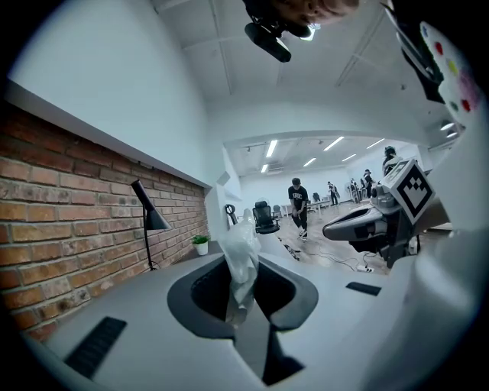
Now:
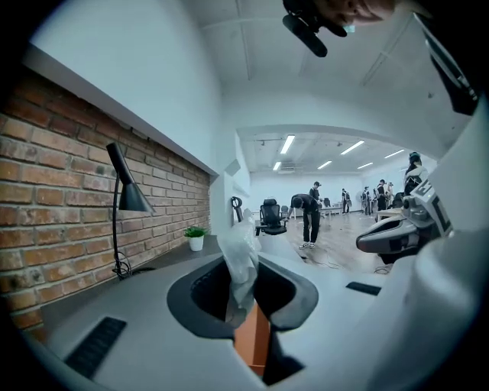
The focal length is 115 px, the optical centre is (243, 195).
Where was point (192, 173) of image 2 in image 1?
[190, 189]
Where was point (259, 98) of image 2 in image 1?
[241, 111]
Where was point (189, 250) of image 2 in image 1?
[196, 255]
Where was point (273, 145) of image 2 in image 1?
[259, 150]
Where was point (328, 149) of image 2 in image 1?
[311, 147]
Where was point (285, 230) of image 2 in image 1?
[278, 228]
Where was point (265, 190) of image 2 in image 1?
[256, 192]
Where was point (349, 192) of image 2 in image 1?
[336, 184]
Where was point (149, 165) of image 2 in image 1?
[156, 189]
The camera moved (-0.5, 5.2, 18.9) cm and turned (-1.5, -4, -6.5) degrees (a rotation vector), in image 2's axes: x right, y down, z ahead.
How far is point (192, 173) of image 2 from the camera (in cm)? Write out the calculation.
Same point in image 1: (190, 189)
Lens distortion: small
Corrected for the turn = (190, 189) rotated by (1.5, 4, 6.5) degrees = (200, 181)
Disparity in x = 200 - 192 = 8 px, too small to triangulate
Estimated depth ~ 103.3 cm
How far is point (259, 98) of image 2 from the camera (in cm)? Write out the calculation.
Same point in image 1: (241, 111)
Lens distortion: too large to triangulate
Estimated depth ~ 152.5 cm
